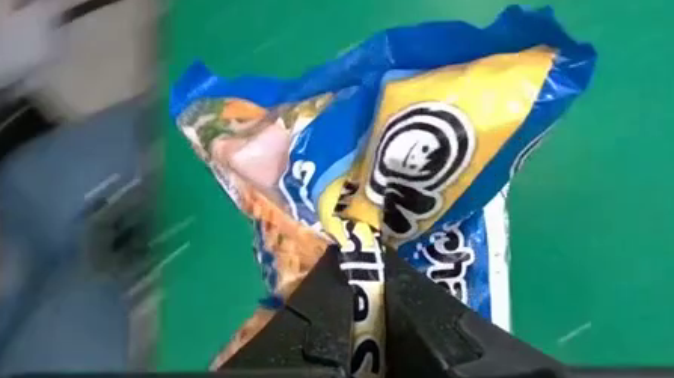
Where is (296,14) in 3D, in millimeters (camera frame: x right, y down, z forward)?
(-28, -121, 338)

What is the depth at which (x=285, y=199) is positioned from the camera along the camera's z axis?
10.6 cm

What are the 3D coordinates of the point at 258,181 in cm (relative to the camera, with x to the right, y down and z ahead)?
(-1.8, -0.2, 11.1)

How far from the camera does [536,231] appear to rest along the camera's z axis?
249 mm

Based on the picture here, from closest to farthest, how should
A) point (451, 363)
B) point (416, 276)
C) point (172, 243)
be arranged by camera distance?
point (451, 363)
point (416, 276)
point (172, 243)

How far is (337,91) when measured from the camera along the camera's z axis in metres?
0.115

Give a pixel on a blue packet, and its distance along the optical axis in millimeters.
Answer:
[409, 207], 101 millimeters

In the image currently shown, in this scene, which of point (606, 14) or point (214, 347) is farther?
point (214, 347)

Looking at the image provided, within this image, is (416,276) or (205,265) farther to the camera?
(205,265)

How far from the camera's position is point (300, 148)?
0.110 m

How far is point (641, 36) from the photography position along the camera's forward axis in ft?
0.807

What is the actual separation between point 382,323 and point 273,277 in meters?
0.032

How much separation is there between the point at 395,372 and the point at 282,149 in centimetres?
5.5

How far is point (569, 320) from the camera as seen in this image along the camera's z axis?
23.6cm

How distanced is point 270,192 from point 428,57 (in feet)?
0.153

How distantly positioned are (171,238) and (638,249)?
0.285 metres

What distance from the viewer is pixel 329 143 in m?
0.107

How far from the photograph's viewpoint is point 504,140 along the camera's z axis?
0.097m
